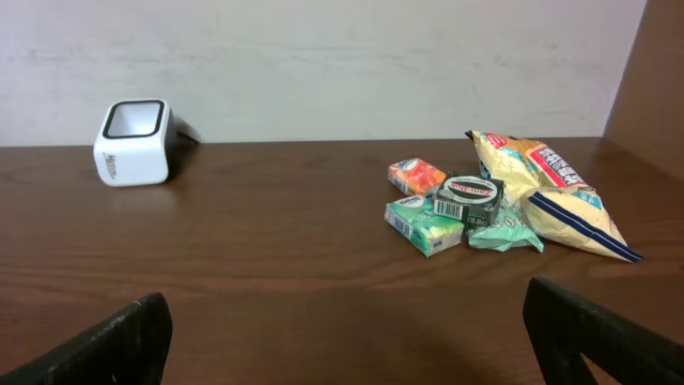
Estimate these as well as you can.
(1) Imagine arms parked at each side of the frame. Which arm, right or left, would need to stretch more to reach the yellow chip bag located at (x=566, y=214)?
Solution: left
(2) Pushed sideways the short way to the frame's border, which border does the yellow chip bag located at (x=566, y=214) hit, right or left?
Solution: right
